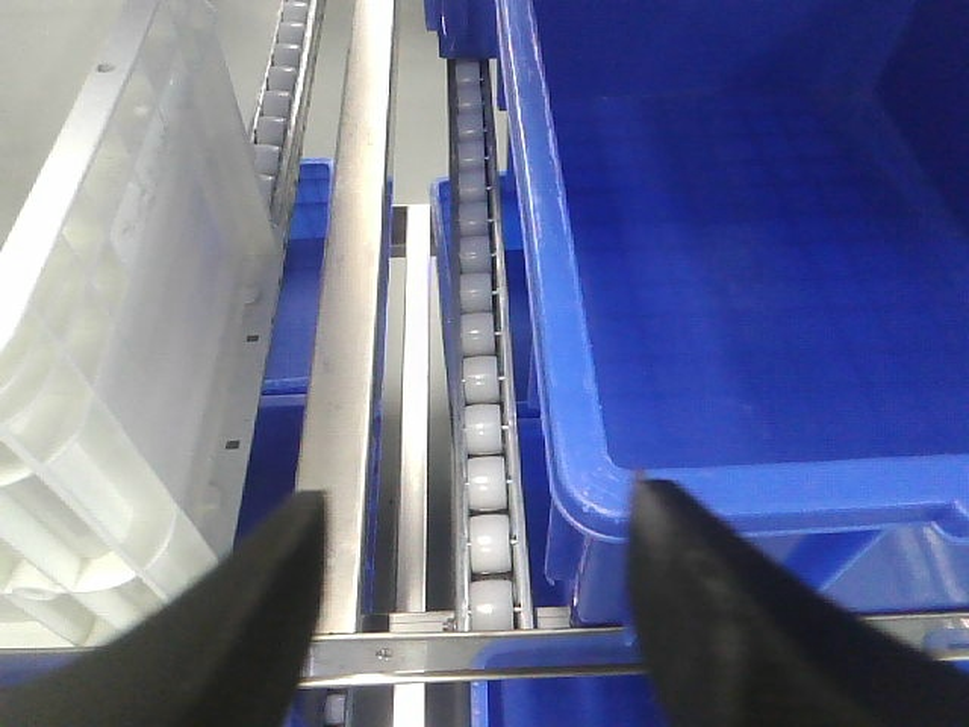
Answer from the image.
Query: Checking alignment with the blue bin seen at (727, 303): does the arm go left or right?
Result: Right.
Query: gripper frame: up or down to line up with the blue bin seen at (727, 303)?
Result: Down.
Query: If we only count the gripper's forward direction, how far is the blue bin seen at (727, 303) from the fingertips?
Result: 359 mm.
